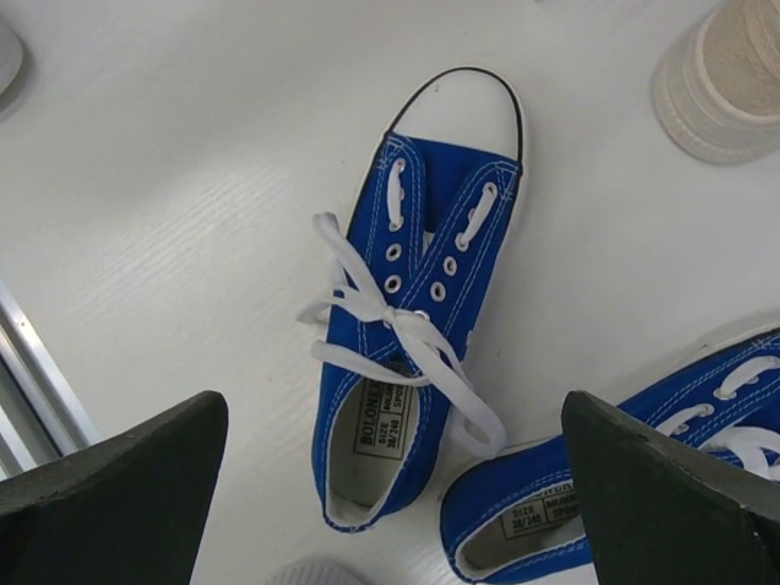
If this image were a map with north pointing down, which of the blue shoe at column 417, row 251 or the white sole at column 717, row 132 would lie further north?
The blue shoe
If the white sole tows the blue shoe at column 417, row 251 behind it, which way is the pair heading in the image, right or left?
Right
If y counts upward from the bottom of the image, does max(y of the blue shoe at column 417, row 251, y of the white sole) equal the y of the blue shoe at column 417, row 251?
No
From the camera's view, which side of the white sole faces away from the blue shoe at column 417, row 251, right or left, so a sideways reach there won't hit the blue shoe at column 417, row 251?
Right
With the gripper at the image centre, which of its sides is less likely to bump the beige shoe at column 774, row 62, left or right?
Left
